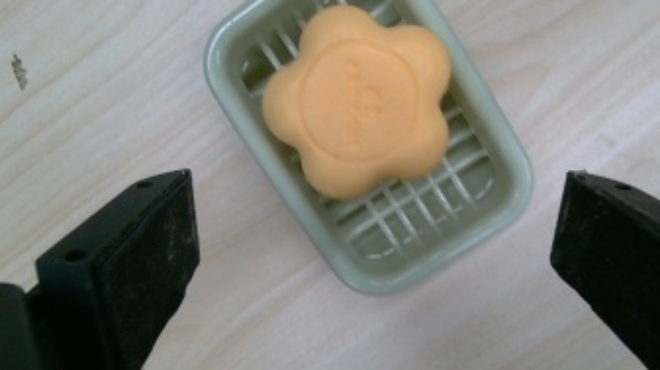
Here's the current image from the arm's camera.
Question: depth from camera for the green soap dish seen at <504, 149>
Use centimeters. Just the number.
Answer: 15.5

Question: depth from camera for the orange flower-shaped soap seen at <355, 100>
Use centimeters. Just the number.
Answer: 13.5

Question: Is the width of the orange flower-shaped soap seen at <355, 100> above 10 centimeters? Write 1 for yes and 0 for no.
Answer: 0

